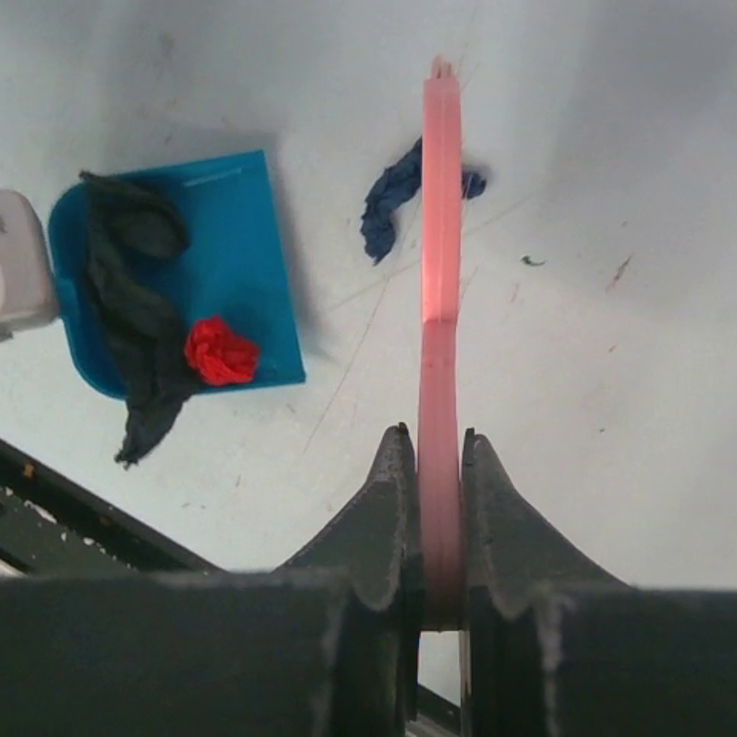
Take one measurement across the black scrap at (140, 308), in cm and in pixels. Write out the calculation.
Actual size ≈ 14.1 cm
Endpoints: (128, 182), (153, 446)
Size in pixels = √((153 − 128)² + (446 − 182)²) = 265 px
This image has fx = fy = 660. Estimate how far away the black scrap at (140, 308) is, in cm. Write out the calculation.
Depth = focal length × actual size / size in pixels = 660 × 14.1 / 265 = 35.1 cm
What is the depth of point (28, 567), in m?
0.427
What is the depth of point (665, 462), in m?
0.355
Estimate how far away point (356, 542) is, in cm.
8.7
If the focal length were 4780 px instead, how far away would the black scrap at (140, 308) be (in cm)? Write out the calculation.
Depth = focal length × actual size / size in pixels = 4780 × 14.1 / 265 = 254.3 cm
